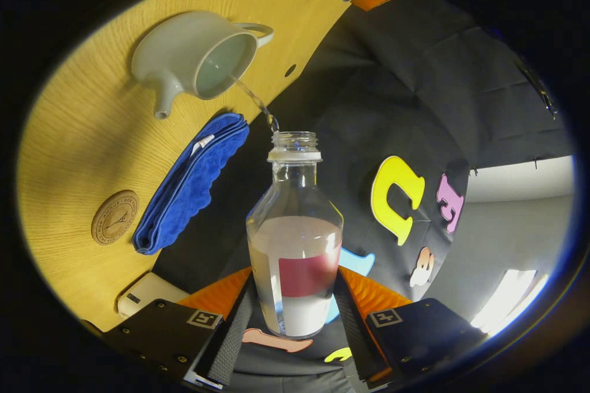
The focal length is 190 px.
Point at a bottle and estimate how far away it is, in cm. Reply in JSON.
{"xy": [293, 221], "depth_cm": 8.2}
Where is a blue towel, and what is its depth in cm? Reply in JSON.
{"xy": [182, 196], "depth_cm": 22.7}
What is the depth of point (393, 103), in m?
0.59
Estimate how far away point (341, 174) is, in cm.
47.3
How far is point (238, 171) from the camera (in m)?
0.40
